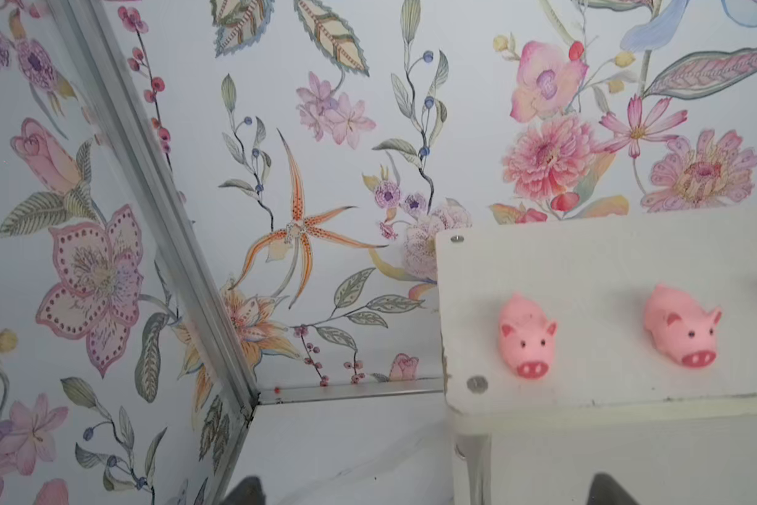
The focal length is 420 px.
To center the gripper on the small pink pig at pixel (678,324), go left or right?
right
Does the little pink pig at pixel (526,329) appear on the right-hand side relative to the gripper? (Y/N)
Y
The small pink pig at pixel (678,324) — how far ahead of the fingertips along the approach axis, in cm? No need to be exact.
13 centimeters
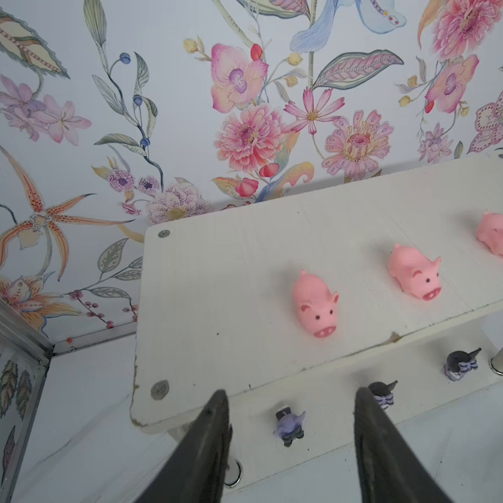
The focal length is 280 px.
To center the gripper on the little pink pig at pixel (412,269), go left or right?
right
The little pink pig at pixel (412,269) — how far ahead of the fingertips along the approach axis, in cm? No need to be exact.
14 centimeters
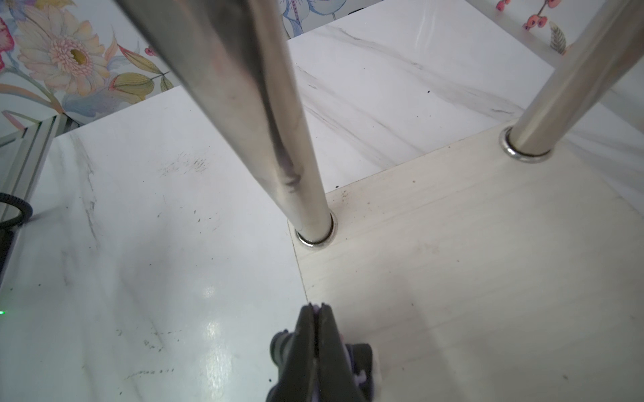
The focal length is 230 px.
To center the gripper on the chrome leg at pixel (220,41), go left or right?
left
